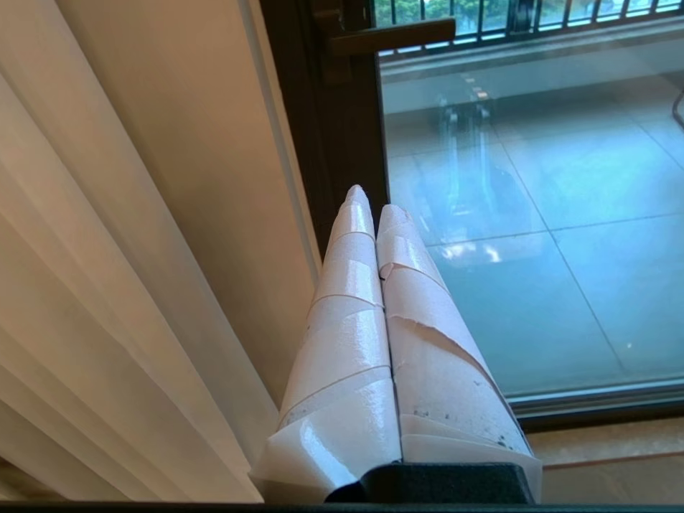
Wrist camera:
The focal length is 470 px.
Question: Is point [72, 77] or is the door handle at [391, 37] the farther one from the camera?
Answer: Probably the door handle at [391, 37].

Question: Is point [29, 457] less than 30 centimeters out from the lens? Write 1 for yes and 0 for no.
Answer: 0

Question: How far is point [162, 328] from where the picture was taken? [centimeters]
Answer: 46.9 centimeters.

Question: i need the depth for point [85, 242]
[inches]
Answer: The camera is 15.1 inches from point [85, 242].

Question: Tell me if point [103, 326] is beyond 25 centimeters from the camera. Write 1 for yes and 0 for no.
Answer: 1

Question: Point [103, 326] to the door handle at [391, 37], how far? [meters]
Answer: About 0.387 meters apart.

